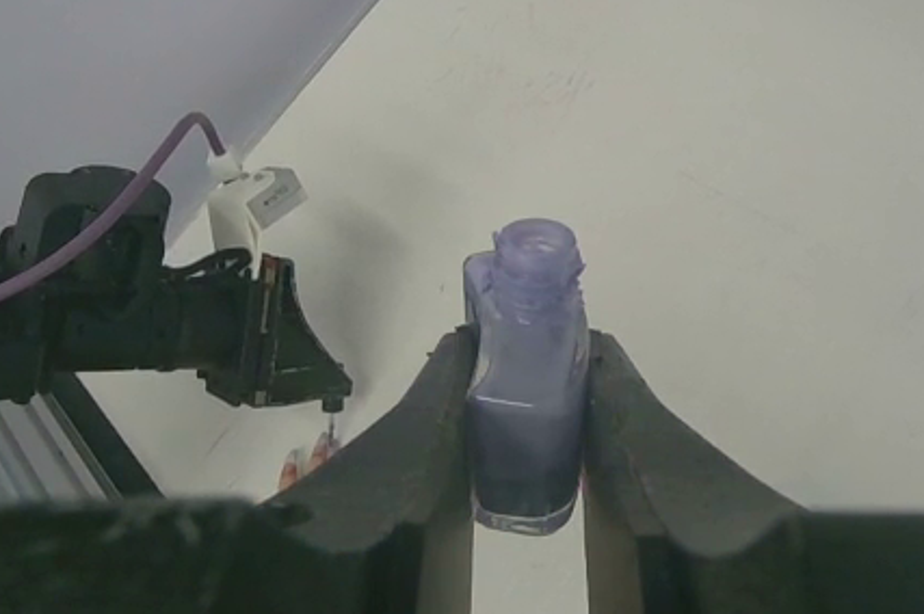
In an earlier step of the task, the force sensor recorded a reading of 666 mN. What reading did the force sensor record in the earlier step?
666 mN
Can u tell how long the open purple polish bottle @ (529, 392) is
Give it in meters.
Approx. 0.048m
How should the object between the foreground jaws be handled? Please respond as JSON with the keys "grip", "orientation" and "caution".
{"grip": "firm but gentle, on the two opposite sides of the body", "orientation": "keep the opening facing upward", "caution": "move slowly, as the top is open and any contents could spill"}
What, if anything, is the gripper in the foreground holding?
The gripper is holding an open, translucent purple bottle between its two jaws.
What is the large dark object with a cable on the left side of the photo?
Another robotic arm
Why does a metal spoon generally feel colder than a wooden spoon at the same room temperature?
Metal conducts heat away from the skin more quickly than wood does.
